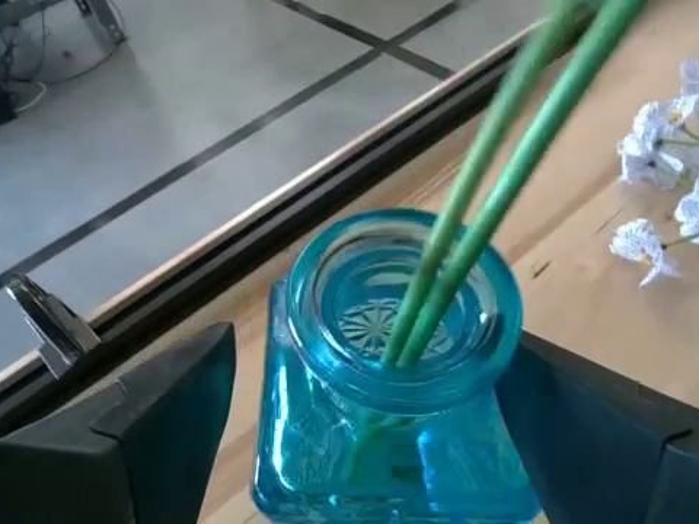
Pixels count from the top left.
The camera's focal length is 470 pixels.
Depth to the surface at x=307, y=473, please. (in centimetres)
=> 10 centimetres
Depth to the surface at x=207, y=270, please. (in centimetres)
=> 26 centimetres
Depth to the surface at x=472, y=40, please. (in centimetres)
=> 207 centimetres
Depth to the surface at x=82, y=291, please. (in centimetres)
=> 151 centimetres
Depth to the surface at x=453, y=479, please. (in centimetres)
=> 10 centimetres
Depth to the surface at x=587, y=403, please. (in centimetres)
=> 7 centimetres
